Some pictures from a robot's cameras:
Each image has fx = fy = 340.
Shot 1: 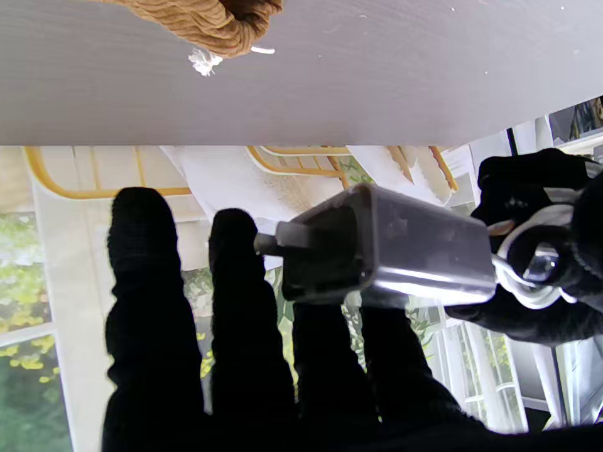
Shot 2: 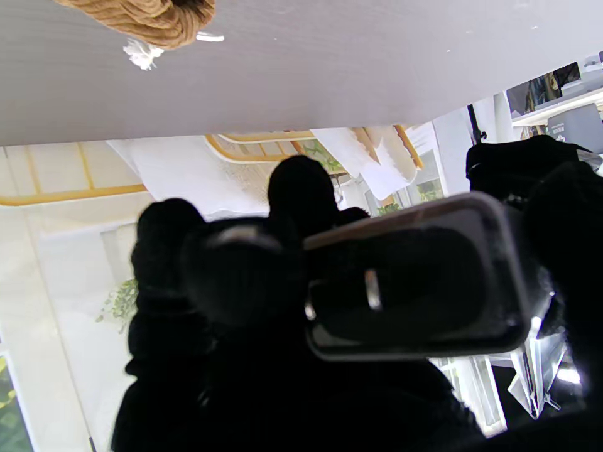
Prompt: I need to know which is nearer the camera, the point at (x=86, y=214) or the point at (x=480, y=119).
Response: The point at (x=86, y=214) sits closer.

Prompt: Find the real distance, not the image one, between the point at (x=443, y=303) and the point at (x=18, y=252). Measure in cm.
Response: Around 45.9 cm, point to point.

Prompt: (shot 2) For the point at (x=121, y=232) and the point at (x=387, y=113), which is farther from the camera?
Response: The more distant is the point at (x=387, y=113).

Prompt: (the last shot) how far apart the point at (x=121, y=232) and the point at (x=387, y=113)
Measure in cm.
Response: 53.6 cm or so.

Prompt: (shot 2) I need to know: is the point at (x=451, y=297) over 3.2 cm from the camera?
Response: yes

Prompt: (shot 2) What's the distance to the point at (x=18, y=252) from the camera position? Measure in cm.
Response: I'd estimate 38.0 cm.

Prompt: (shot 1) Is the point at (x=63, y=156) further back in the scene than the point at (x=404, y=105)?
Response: no

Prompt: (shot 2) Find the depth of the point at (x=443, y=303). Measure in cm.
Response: I'd estimate 6.3 cm.

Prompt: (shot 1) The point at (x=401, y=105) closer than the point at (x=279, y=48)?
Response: no

